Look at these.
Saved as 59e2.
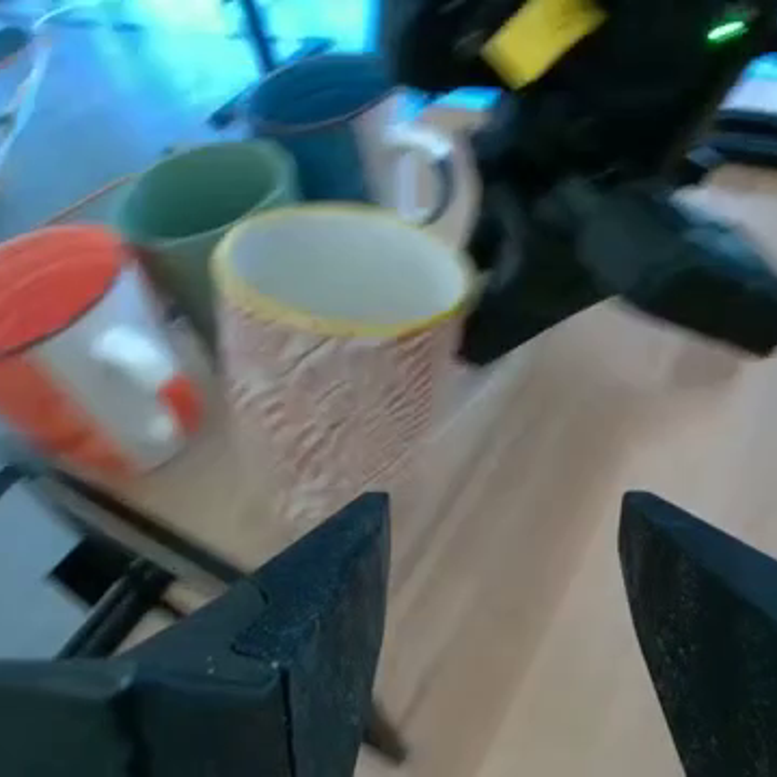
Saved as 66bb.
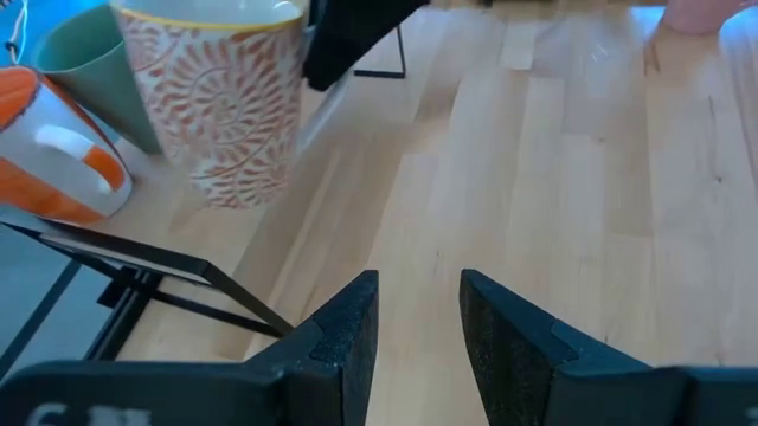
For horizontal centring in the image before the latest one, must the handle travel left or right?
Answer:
right
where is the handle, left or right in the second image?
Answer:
left
